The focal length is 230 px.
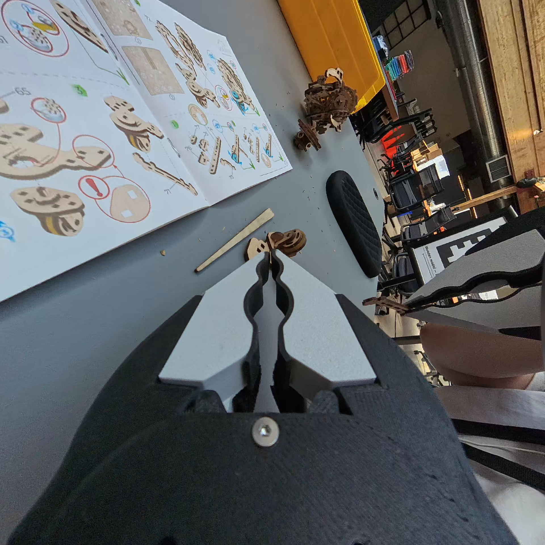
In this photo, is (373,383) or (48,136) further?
(48,136)

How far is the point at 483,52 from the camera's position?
16.077ft

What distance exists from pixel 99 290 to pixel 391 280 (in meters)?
1.236

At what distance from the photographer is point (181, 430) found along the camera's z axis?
5.0cm

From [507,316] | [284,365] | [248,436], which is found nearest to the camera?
[248,436]

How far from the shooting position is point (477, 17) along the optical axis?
15.321 ft

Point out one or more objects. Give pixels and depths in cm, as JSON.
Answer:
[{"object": "wooden sub-assembly", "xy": [278, 240], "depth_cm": 18.9}, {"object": "small notched strip", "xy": [383, 303], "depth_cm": 19.2}, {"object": "open instruction booklet", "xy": [118, 118], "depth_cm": 11.3}, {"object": "grey table", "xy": [88, 339], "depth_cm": 9.1}, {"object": "yellow bin", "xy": [333, 38], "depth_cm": 39.3}, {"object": "larger dark wooden model", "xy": [328, 97], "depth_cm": 35.8}]

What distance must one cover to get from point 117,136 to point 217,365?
0.117 m

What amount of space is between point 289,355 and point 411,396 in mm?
34

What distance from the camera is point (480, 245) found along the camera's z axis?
17.6cm

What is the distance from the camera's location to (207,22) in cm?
21.6

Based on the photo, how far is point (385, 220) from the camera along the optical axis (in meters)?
4.176

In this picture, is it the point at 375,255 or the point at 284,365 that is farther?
the point at 375,255

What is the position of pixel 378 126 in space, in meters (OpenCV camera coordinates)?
(1.237, -1.709, 2.676)

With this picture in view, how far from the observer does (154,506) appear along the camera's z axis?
41 mm

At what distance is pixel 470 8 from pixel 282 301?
8.065 metres

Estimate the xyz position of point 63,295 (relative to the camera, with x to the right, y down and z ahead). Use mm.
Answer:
(-81, 9, 89)

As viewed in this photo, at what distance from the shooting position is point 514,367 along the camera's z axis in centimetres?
22.5
